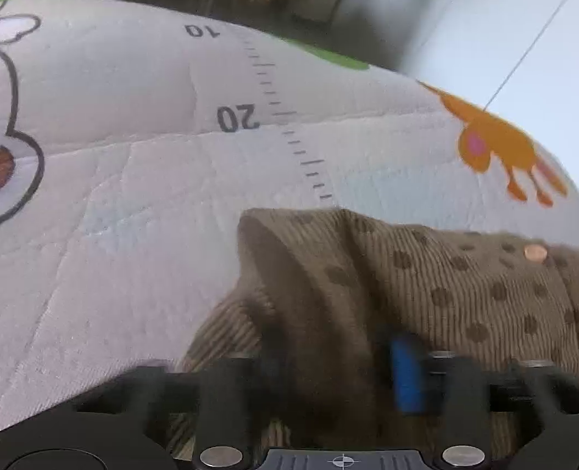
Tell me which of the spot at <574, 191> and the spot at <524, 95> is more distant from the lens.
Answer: the spot at <524, 95>
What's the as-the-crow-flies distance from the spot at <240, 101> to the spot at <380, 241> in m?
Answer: 0.176 m
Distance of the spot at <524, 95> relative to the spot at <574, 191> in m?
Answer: 0.499 m
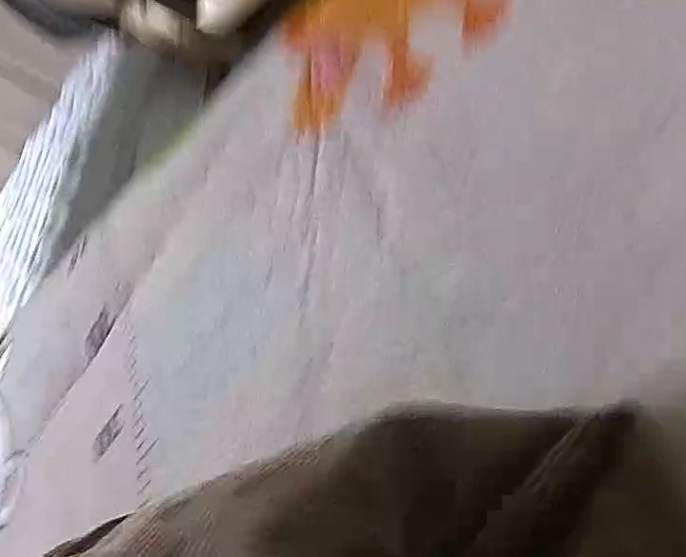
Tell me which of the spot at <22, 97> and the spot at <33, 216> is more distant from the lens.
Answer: the spot at <22, 97>
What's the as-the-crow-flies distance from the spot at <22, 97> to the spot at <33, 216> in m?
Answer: 0.665 m
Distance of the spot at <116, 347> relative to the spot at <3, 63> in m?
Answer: 1.347 m
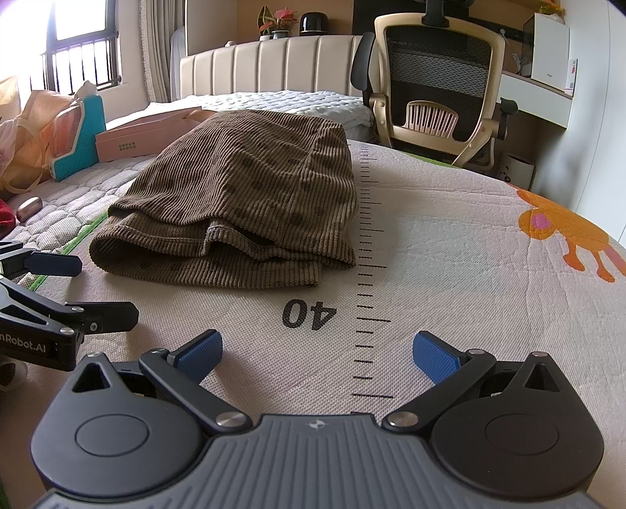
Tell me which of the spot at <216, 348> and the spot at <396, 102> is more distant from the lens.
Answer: the spot at <396, 102>
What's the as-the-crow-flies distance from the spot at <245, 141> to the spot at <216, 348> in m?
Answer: 0.183 m
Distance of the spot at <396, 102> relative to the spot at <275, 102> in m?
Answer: 0.469 m
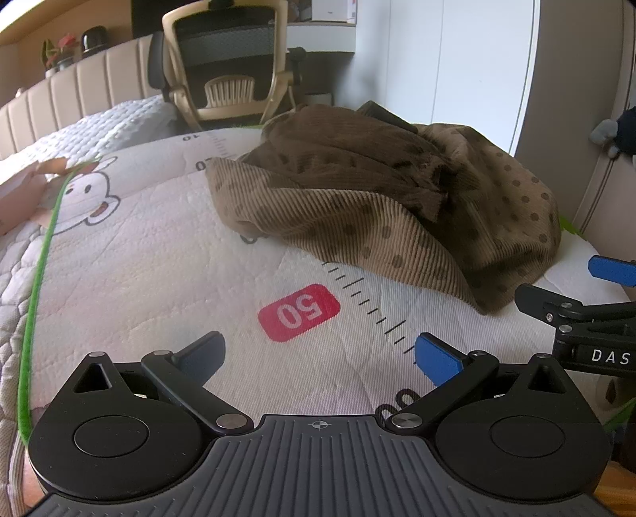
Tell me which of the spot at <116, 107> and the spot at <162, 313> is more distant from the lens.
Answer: the spot at <116, 107>
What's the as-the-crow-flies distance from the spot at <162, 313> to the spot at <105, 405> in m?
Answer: 0.159 m
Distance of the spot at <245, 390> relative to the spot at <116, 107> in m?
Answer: 1.534 m
